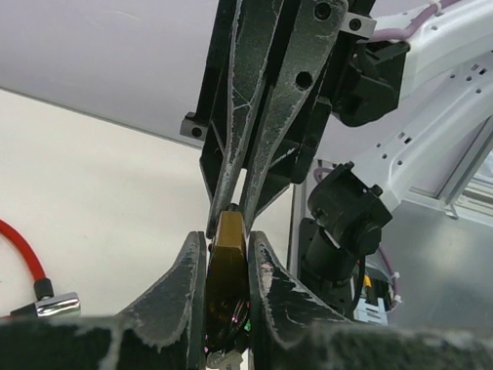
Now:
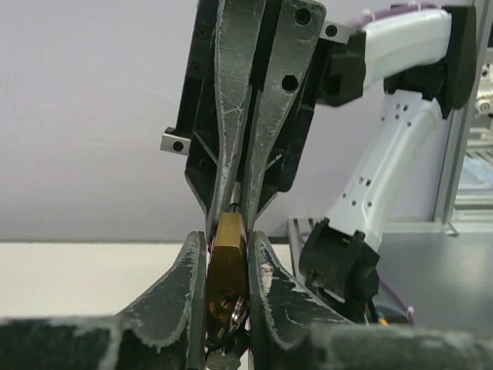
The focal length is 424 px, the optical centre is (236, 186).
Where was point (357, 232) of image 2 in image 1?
[376, 187]
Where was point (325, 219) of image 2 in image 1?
[350, 162]
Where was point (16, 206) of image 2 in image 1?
[24, 56]
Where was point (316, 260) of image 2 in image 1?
[326, 200]
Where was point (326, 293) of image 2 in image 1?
[325, 233]
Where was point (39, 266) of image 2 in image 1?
[38, 125]
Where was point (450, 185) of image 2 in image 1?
[468, 169]
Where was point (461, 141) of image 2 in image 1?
out of view
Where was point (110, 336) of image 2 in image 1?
on the gripper
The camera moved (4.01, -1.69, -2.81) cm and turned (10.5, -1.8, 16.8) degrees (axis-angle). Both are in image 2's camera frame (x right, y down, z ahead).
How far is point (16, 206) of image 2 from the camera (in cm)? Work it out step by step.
In image 1: (24, 56)
Lens distortion: small
With the camera's turn undone = (24, 56) rotated by (-10.5, 1.8, -16.8) degrees = (29, 199)
Shift in x = 29 - 16 = 13 px
Pixels from centre = 29 - 236 = -207 px
Depth = (focal length * move right - pixels from centre * move ahead) / shift = (424 * 4.01 - (-207) * (-2.81)) / 13 = (1700.24 - 581.67) / 13 = 1118.57 / 13 = 86.0 cm
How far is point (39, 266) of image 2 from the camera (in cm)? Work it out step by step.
In image 1: (38, 125)
Lens distortion: small
With the camera's turn undone = (38, 125) rotated by (-10.5, 1.8, -16.8) degrees = (56, 259)
Shift in x = 56 - 39 = 17 px
Pixels from centre = 56 - 236 = -180 px
Depth = (focal length * move right - pixels from centre * move ahead) / shift = (424 * 4.01 - (-180) * (-2.81)) / 17 = (1700.24 - 505.8) / 17 = 1194.44 / 17 = 70.3 cm
